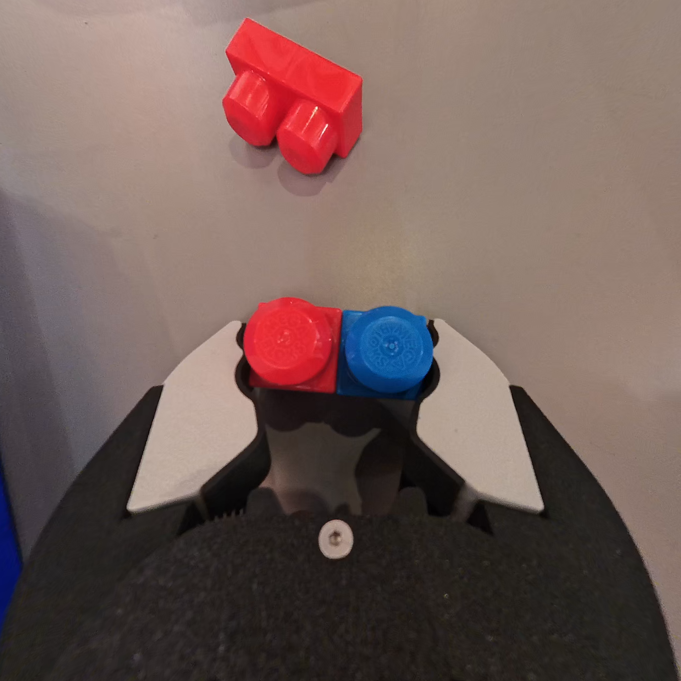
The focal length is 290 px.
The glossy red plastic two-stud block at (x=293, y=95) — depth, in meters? 0.132 m.
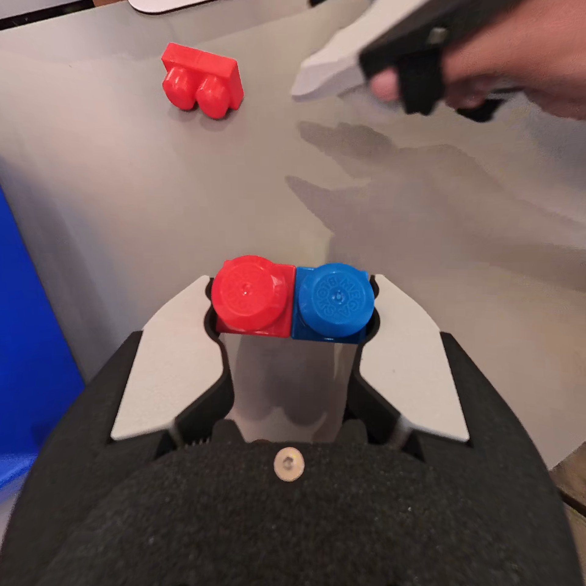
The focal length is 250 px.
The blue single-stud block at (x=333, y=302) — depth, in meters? 0.084 m.
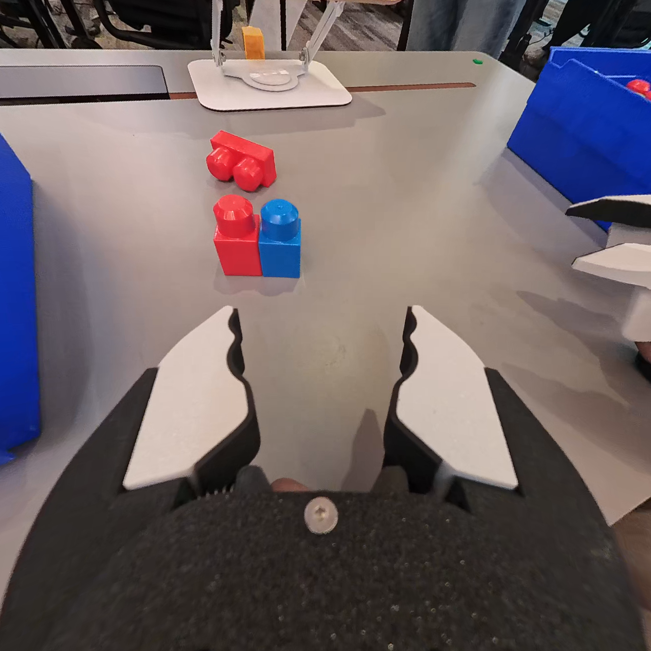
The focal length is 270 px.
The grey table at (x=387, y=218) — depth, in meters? 0.292 m.
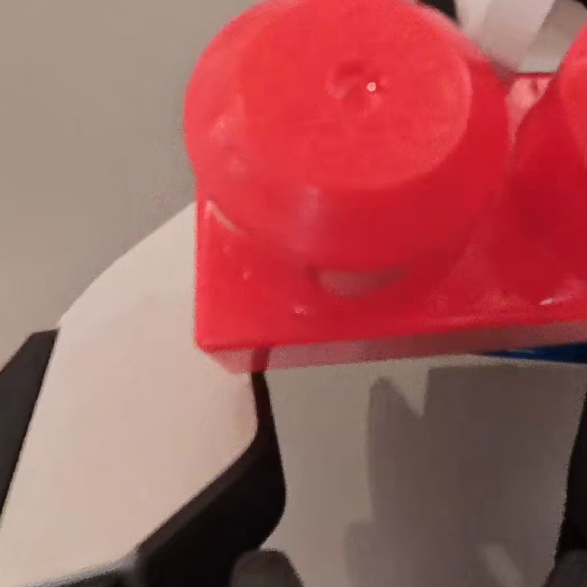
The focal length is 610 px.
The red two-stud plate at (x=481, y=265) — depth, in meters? 0.066 m.
